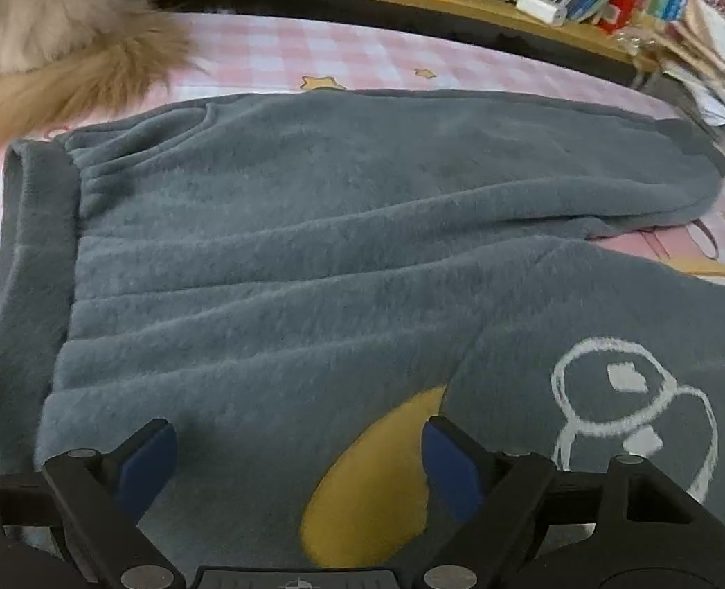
The direct distance between the surface at (507, 235) and the surface at (564, 3) works out to 0.54m.
From the viewpoint, the surface at (350, 170) is farther than the surface at (123, 152) by approximately 0.04m.
Behind the surface at (507, 235), at a greater camera distance, sits the surface at (564, 3), by 0.33m.
The distance from the camera to the surface at (31, 223) is 0.18m.
From the viewpoint of this photo, the surface at (528, 447) is 0.20m away.
From the lens, the surface at (548, 423) is about 0.21m away.
